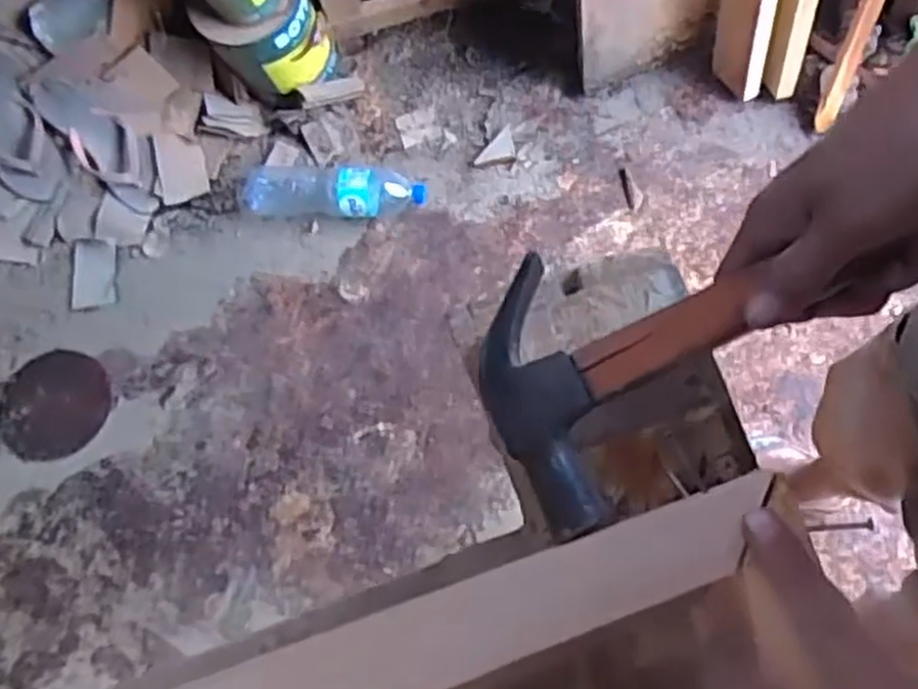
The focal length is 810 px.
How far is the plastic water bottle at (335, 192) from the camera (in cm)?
128.1
